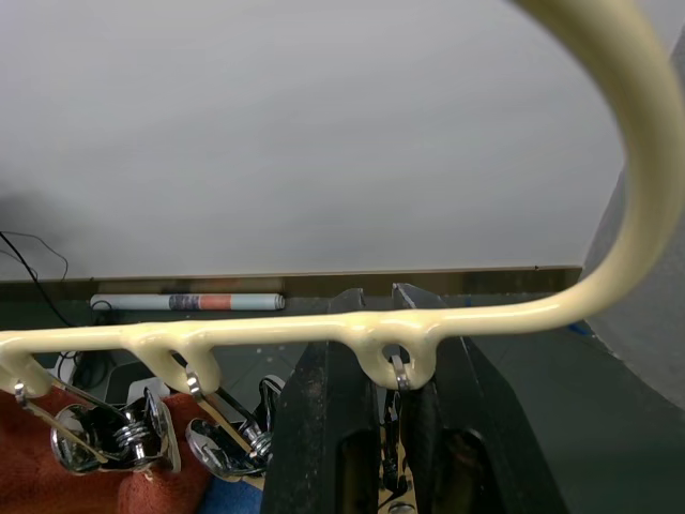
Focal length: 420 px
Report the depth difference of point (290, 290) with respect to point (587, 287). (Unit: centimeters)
102.3
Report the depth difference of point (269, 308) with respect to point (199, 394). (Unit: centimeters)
100.2
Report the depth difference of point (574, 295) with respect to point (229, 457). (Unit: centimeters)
-3.4
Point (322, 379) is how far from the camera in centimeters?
6.7
